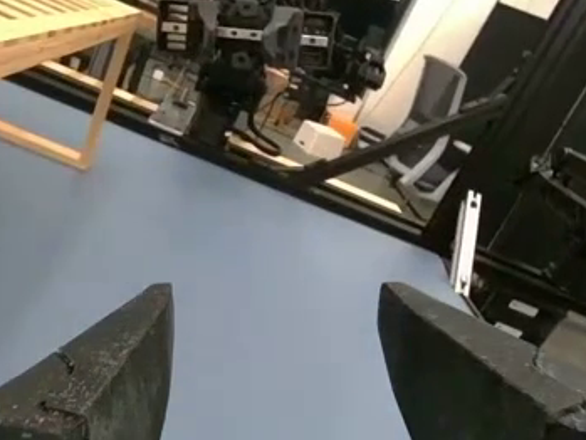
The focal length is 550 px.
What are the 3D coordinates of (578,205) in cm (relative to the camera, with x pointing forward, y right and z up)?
(91.0, 44.4, 2.3)

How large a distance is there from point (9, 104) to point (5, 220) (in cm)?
27.3

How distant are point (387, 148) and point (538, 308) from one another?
1.178 feet

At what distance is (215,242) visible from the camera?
55.0cm

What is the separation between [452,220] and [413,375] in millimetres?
757

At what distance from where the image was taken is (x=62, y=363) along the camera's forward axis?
0.068 meters

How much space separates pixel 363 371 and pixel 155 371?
0.400 metres

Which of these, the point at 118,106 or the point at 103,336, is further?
the point at 118,106

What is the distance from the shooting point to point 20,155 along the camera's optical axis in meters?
0.521

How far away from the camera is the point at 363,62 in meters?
2.065

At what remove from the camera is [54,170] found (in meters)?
0.527

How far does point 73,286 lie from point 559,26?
656mm

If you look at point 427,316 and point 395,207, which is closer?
point 427,316

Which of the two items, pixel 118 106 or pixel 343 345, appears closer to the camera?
pixel 343 345

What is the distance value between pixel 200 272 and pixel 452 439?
0.413m

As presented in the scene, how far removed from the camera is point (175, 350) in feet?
1.234

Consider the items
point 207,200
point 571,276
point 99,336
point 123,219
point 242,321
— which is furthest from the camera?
point 571,276

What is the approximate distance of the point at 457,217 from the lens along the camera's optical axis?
32.07 inches

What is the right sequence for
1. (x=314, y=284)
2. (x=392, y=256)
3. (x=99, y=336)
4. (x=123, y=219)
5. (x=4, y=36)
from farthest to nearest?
(x=392, y=256) > (x=314, y=284) > (x=123, y=219) > (x=4, y=36) > (x=99, y=336)

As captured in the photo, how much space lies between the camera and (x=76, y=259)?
411 millimetres

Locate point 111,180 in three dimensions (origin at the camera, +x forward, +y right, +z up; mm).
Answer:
(563, -194, 42)

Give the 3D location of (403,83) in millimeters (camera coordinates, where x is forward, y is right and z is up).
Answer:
(4940, 960, 1211)

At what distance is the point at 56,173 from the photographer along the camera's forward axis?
0.522m
